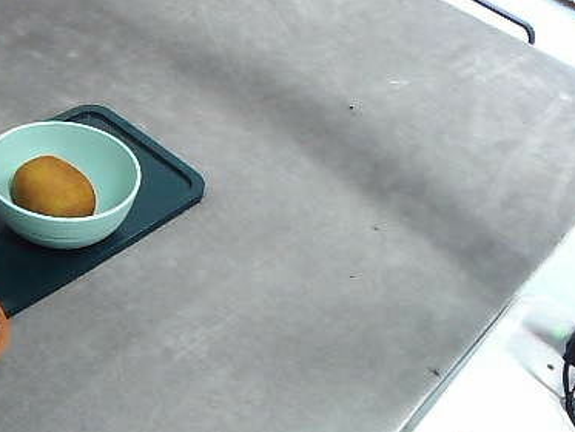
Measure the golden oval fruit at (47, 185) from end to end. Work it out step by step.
Physical size ~ 6.2 cm
Edge pixels: (11, 185), (91, 185)
Size in the image = 91 - 11 = 80 px
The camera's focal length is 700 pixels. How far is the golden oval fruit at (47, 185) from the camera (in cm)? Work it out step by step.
Distance = focal length * physical size / size in the image = 700 * 6.2 / 80 = 54.2 cm
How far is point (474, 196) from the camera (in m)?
0.70
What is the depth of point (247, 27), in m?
0.86
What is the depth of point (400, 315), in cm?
57.2
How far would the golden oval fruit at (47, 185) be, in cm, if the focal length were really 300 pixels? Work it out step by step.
Distance = focal length * physical size / size in the image = 300 * 6.2 / 80 = 23.2 cm
